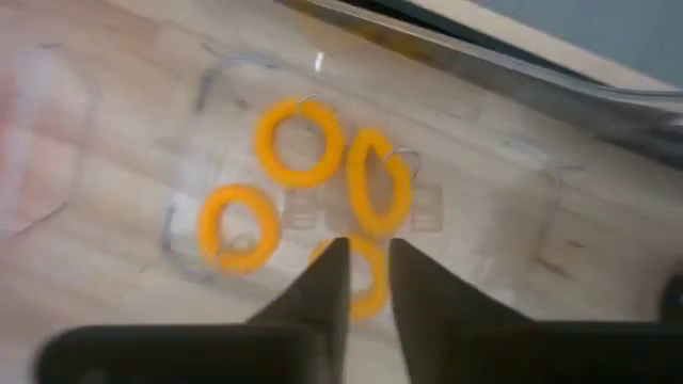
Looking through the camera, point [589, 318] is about 21.4 cm away.
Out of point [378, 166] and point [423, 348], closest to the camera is point [423, 348].
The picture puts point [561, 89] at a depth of 19.4 cm.
